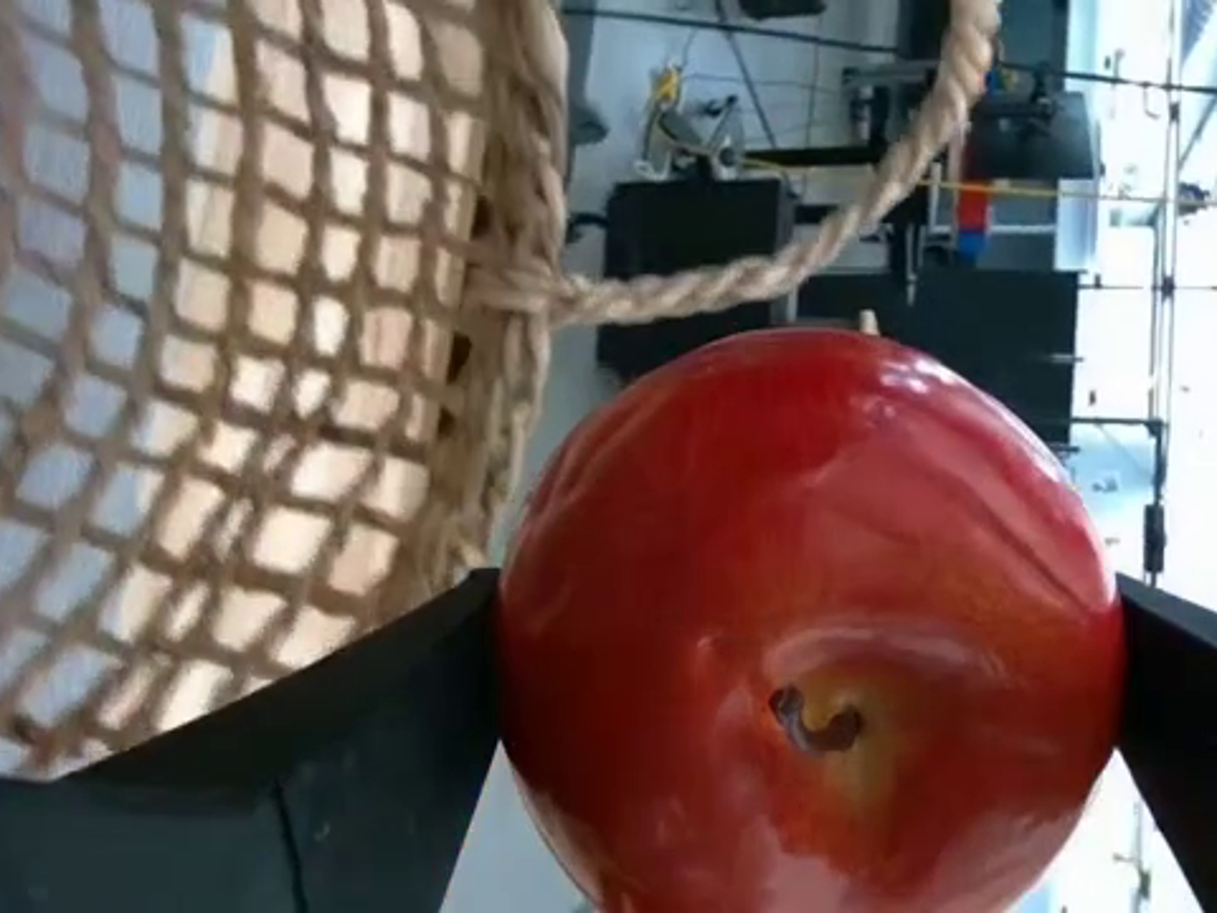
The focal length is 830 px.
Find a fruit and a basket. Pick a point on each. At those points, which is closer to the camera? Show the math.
Fruit: pixel (807, 645), depth ≈ 8.1 cm
Basket: pixel (249, 292), depth ≈ 25.5 cm
Depths: 8.1 < 25.5
Closer to the camera: fruit
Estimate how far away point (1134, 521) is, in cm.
350.8
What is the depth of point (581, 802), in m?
0.084
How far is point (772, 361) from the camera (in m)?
0.090
